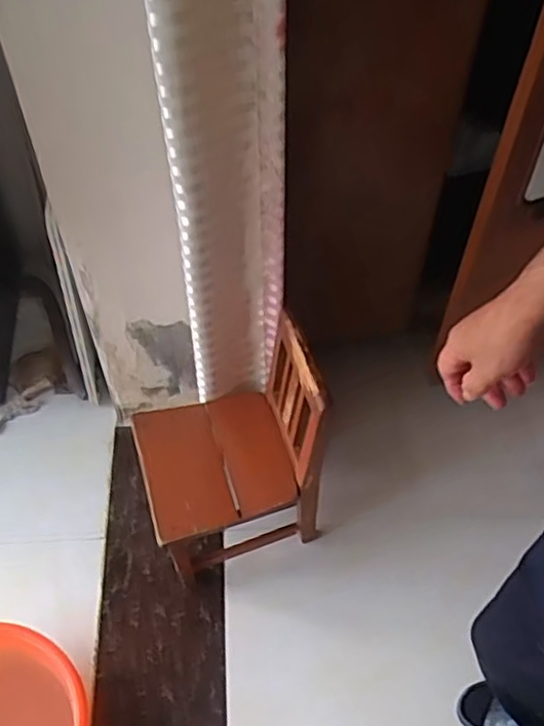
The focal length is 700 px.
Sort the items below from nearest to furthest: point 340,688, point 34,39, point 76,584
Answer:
point 34,39
point 340,688
point 76,584

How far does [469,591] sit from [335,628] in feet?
0.960

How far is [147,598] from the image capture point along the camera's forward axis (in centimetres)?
143.0

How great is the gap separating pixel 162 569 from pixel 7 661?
1.209 ft

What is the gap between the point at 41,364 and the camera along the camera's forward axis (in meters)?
1.809

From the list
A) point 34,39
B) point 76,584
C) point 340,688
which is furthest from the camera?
point 76,584

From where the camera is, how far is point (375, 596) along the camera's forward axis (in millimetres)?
1454

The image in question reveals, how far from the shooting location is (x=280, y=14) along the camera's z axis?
948mm

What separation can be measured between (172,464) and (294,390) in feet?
0.944

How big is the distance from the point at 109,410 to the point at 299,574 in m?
0.680

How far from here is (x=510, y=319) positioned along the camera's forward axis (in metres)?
0.610

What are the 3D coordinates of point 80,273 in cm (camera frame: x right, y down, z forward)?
(-38.1, -16.4, 140.4)

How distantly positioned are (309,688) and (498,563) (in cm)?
48.1

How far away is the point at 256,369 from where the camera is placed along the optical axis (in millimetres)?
1440

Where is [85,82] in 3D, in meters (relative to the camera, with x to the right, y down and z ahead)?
(-0.311, -0.448, 1.217)

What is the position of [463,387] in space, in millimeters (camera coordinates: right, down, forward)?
(183, 30, 689)

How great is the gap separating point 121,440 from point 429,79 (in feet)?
3.501

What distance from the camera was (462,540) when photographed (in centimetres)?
150.9

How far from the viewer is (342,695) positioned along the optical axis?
131.5 centimetres

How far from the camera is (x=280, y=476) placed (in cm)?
133.1

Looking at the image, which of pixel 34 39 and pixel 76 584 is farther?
pixel 76 584

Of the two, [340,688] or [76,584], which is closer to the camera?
[340,688]
